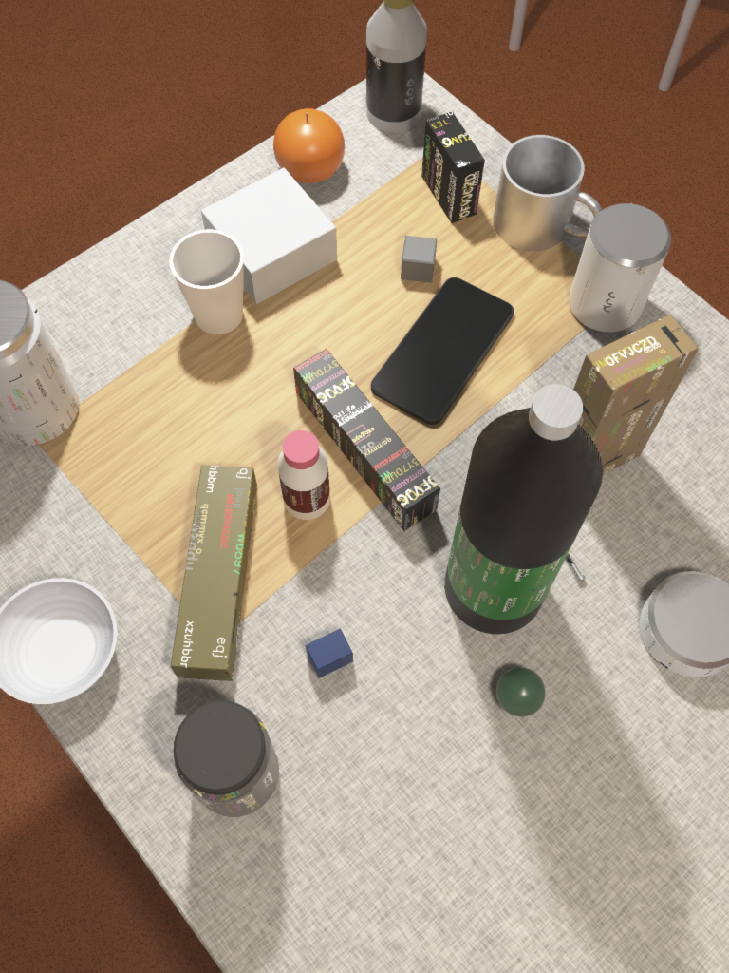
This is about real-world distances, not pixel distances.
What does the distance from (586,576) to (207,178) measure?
0.589m

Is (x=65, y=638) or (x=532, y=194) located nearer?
(x=65, y=638)

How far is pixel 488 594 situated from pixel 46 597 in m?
0.375

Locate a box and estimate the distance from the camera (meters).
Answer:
[631, 388], 0.760 meters

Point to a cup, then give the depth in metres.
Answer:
(209, 268), 0.965 metres

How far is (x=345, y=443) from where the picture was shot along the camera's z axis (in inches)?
35.33

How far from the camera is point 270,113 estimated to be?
2.347m

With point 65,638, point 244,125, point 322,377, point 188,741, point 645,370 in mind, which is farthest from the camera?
point 244,125

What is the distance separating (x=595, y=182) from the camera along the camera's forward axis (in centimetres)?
225.6

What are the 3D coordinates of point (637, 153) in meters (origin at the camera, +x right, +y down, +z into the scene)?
(0.637, -0.776, 2.295)

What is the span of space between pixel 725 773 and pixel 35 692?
0.567 m

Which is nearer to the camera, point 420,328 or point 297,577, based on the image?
point 297,577

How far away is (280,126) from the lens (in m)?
1.025

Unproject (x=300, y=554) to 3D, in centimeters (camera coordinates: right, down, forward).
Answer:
(-5.7, 6.1, 87.8)

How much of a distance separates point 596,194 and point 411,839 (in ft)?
5.943

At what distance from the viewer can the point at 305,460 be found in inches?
31.71

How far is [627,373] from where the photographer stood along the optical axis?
75.1cm

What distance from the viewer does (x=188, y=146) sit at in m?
2.300

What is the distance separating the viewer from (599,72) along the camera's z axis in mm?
2410
